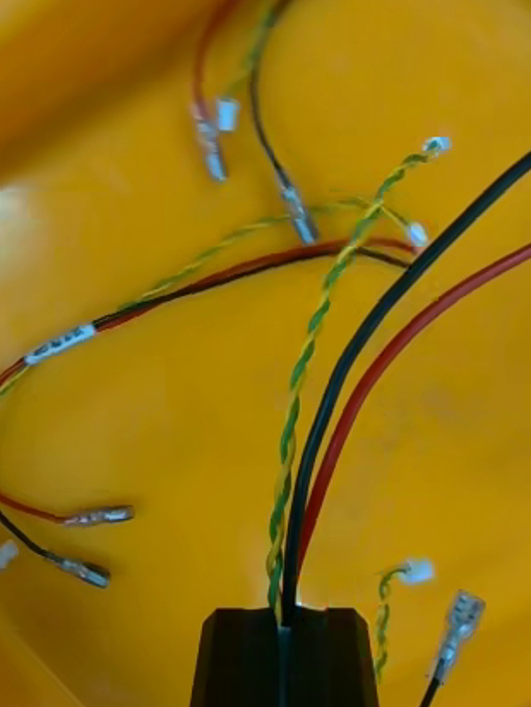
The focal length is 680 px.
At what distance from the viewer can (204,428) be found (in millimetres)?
218

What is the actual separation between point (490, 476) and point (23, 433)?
0.15 metres

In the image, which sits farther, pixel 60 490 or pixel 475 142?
pixel 60 490

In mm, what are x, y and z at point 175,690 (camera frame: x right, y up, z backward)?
(-32, -122, -254)

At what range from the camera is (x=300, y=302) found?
20.4cm

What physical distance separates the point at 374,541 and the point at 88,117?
16.3 cm

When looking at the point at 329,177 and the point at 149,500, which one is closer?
the point at 329,177

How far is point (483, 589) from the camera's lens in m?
0.24

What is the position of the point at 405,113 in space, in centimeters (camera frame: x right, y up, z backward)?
(3.9, 6.8, -18.5)

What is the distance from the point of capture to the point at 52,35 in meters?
0.13

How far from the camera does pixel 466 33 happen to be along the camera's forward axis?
0.582ft

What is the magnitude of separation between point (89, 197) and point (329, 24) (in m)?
0.08

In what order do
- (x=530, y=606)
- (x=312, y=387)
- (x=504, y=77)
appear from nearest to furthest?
(x=504, y=77), (x=312, y=387), (x=530, y=606)

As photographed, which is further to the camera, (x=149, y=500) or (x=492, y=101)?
(x=149, y=500)

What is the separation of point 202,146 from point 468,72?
77 mm

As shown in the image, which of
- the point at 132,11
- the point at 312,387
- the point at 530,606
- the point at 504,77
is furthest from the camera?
the point at 530,606

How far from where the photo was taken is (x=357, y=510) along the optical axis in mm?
229

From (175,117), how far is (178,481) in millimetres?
115

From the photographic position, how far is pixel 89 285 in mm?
202

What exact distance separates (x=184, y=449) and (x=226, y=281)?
0.06 m

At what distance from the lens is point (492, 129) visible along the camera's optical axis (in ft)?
0.61

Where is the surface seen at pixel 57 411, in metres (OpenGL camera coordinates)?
(-0.065, -0.018, -0.216)

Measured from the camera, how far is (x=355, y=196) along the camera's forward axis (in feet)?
0.63
